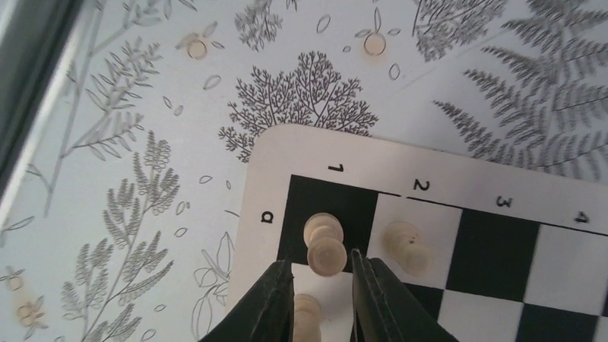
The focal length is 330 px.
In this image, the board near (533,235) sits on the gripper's right.
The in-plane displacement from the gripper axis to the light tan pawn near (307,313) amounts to 0.9cm left and 4.1cm down.
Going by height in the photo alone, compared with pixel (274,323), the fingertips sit higher.
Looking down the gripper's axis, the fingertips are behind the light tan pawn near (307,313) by 2.2cm.
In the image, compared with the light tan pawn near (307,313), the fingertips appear higher.
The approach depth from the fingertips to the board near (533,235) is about 4.6cm.
